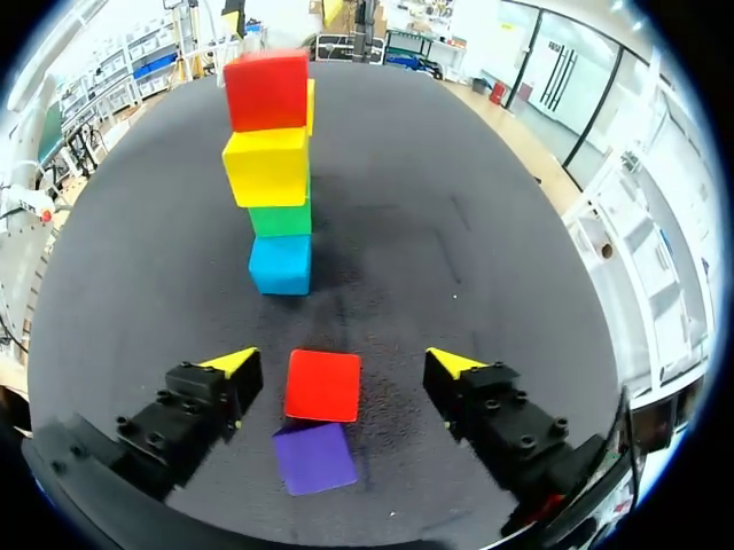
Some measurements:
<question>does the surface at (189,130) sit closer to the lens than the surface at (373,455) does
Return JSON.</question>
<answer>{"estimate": false}</answer>
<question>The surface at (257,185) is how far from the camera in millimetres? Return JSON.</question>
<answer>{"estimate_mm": 88}</answer>
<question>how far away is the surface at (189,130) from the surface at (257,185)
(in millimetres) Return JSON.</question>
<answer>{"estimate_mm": 284}</answer>
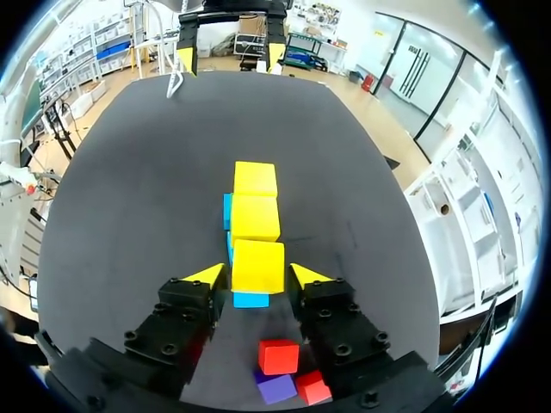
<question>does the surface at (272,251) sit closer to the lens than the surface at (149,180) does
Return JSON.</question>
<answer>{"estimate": true}</answer>
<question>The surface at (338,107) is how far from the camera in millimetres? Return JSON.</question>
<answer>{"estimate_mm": 435}</answer>
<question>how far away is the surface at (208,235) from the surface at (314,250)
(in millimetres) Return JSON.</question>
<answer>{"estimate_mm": 123}</answer>
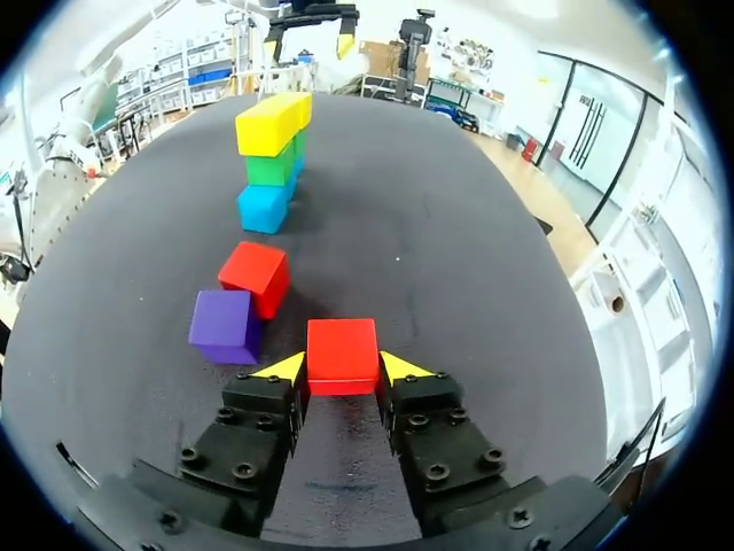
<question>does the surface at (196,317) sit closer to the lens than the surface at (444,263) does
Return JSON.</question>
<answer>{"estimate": true}</answer>
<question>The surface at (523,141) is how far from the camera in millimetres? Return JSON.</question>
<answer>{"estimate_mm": 3330}</answer>
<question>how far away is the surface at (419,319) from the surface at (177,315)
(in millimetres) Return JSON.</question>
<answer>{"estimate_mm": 162}</answer>
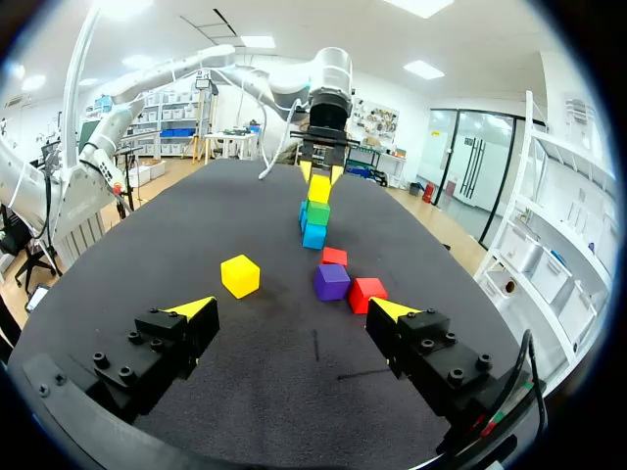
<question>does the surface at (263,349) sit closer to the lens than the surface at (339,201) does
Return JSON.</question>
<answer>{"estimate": true}</answer>
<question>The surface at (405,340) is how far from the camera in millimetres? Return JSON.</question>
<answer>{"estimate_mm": 64}</answer>
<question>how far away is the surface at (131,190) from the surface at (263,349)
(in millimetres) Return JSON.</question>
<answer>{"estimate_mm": 1624}</answer>
